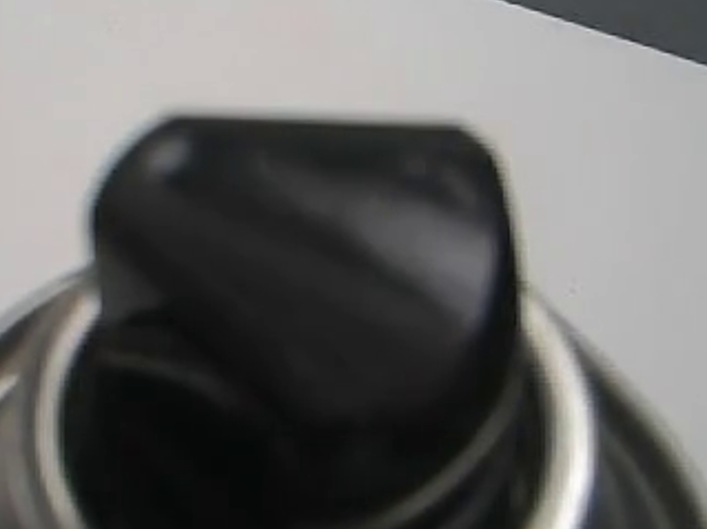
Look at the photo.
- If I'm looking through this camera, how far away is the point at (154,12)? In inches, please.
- about 15.2 inches
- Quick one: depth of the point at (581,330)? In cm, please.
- about 29.6 centimetres
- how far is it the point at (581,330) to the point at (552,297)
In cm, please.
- about 1.3 centimetres
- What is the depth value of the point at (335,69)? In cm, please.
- about 37.0 centimetres
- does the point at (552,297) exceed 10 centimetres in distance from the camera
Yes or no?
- yes
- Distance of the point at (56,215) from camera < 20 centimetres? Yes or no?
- no
